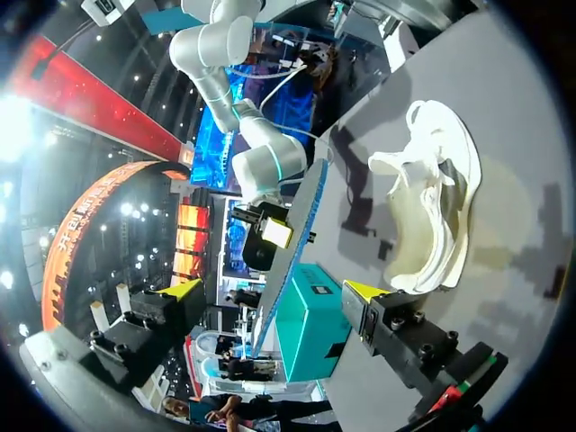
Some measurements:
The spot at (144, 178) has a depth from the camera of 4.333 m.
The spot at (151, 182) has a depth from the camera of 4.667 m.
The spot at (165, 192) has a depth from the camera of 5.383 m.
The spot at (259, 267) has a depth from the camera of 0.305 m.
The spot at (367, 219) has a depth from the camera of 0.458 m.
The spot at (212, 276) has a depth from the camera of 6.057 m.
